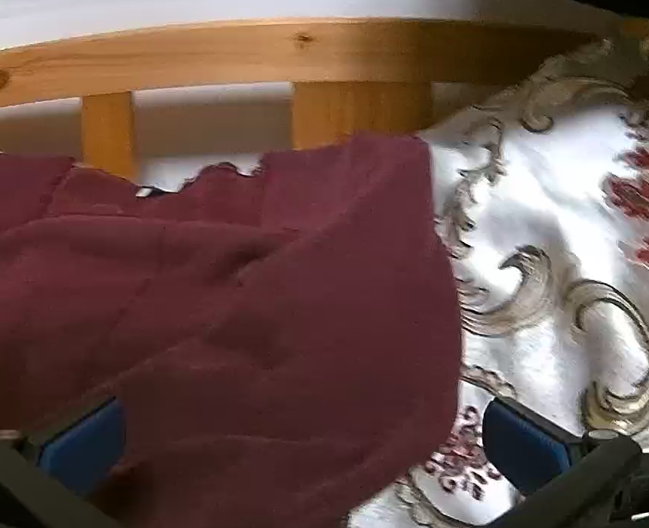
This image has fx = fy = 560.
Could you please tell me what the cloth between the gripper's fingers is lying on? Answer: A shiny patterned fabric
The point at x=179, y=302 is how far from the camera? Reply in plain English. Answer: Estimated at 27.8 cm.
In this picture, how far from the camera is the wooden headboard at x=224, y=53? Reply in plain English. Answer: 44.7 cm.
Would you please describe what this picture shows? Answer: A gripper with two blue-padded fingers is over a maroon cloth spread on a shiny white fabric with scroll and floral patterns, in front of a slatted wooden frame.
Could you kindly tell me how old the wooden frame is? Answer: Sorry, the photo can't tell me that.
